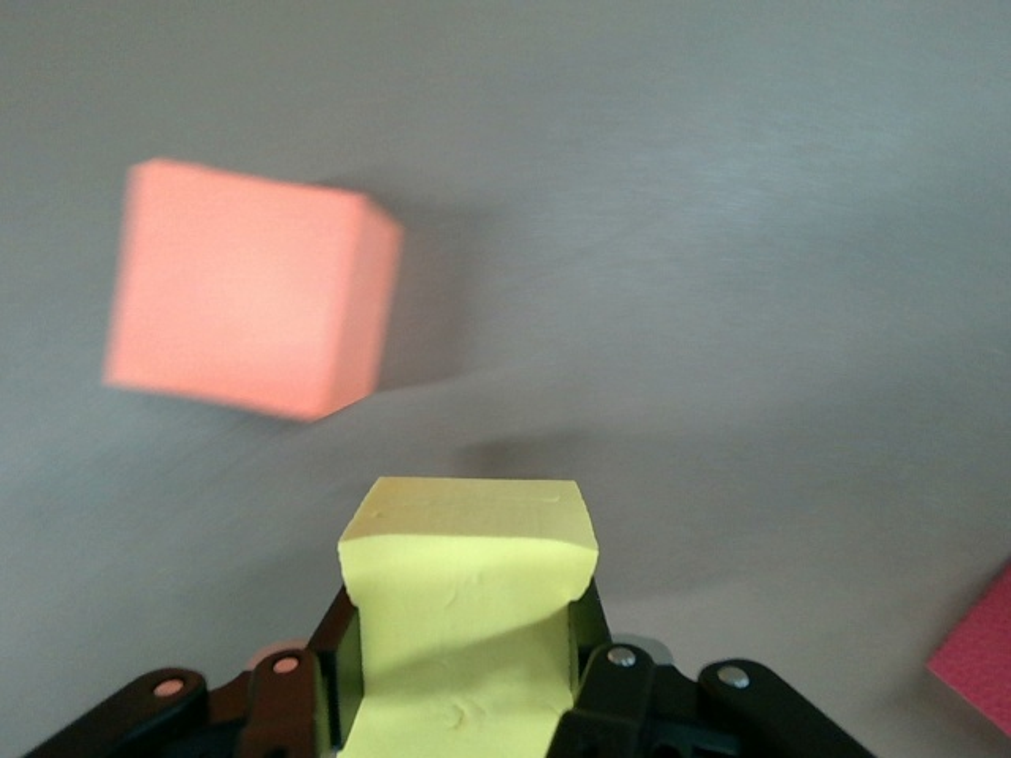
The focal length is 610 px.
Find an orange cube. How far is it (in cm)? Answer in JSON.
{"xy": [245, 288], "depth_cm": 16.2}
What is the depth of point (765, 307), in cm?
22.4
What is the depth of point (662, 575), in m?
0.23
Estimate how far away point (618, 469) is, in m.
0.23
